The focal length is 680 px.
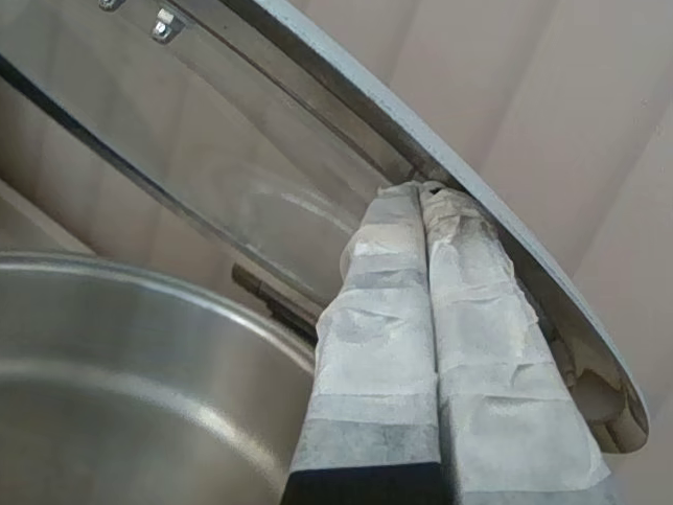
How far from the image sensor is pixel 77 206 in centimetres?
58.4

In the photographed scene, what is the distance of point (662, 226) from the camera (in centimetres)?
32.9

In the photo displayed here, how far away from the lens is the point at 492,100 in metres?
0.364

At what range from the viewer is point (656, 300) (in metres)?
0.339

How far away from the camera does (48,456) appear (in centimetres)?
37.9

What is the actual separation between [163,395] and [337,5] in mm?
262

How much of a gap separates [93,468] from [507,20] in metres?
0.333

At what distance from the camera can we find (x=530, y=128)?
356mm

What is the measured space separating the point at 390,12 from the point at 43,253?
24.4 cm

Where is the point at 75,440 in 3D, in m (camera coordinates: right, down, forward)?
(-0.148, 0.107, 0.391)

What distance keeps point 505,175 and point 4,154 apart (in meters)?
0.474

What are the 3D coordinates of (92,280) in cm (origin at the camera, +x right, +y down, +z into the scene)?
(-14.3, 1.6, 40.2)

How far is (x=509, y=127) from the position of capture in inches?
14.26

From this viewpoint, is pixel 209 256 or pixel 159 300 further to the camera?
pixel 209 256

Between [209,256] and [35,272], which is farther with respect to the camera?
[209,256]

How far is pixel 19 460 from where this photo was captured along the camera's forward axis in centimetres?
37.2

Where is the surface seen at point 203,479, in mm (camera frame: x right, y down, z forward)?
(-77, 131, 395)

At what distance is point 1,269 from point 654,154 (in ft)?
1.149

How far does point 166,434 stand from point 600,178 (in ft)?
0.946

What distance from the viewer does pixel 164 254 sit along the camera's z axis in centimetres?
53.7
